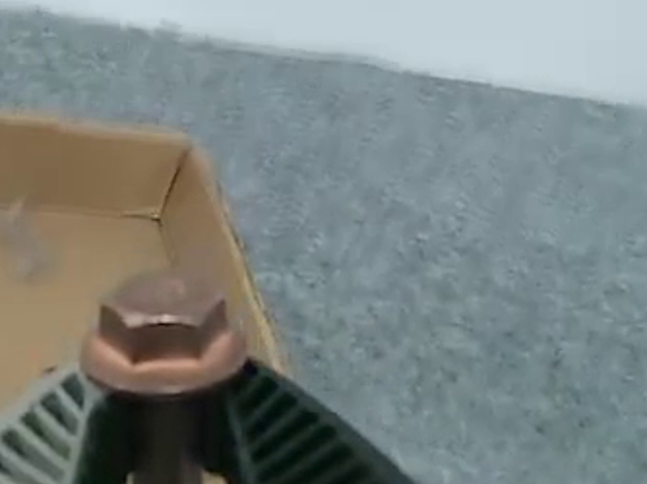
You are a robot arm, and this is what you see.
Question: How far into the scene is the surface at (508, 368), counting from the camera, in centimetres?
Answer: 43.1

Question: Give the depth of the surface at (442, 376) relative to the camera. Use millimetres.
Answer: 411

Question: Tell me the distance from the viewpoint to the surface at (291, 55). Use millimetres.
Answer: 544

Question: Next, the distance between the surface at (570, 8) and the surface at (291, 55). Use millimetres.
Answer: 187

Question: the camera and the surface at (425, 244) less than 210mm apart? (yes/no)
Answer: No

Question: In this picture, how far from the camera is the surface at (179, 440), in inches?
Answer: 4.5

